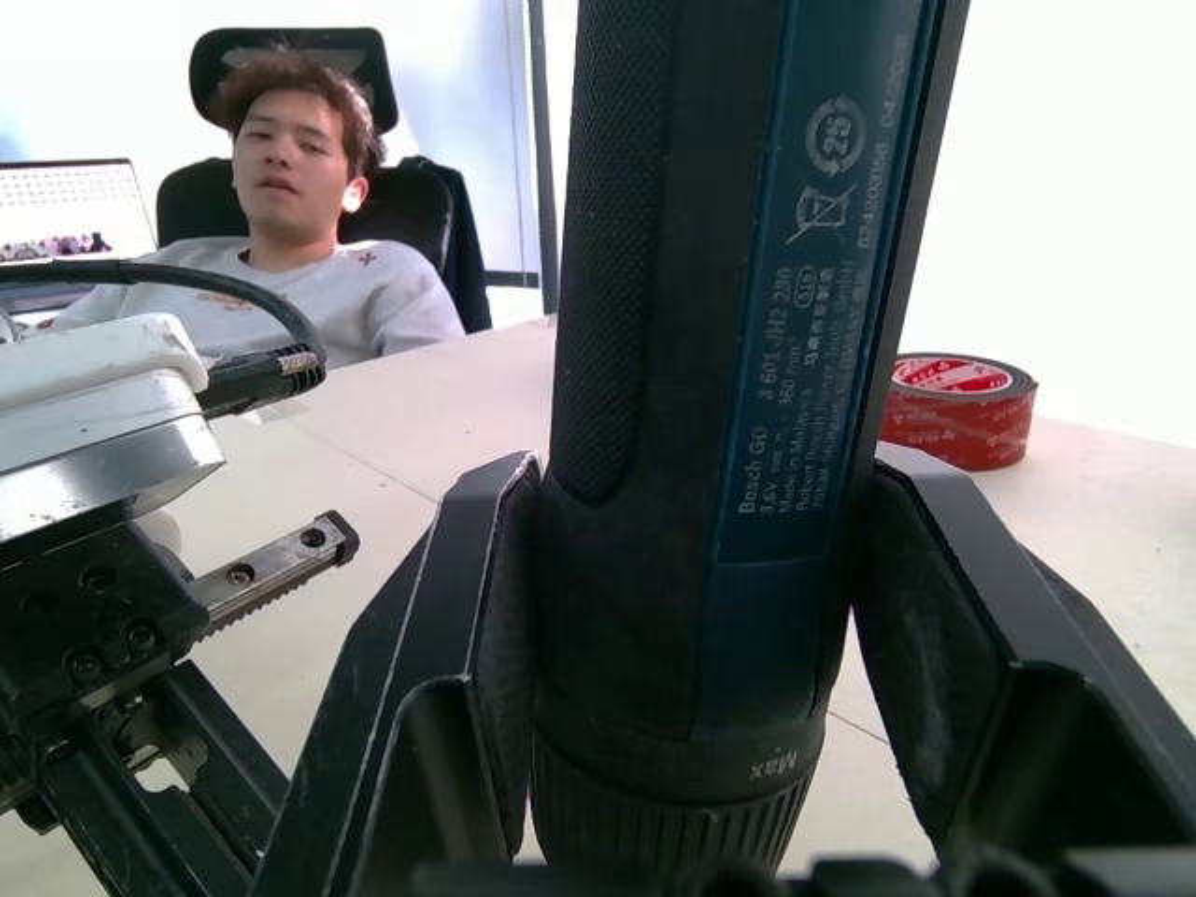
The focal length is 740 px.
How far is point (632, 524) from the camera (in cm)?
7.2
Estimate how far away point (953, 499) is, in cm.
7.0
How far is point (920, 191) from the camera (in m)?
0.07
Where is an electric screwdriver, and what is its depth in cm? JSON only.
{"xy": [750, 182], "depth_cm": 6.1}
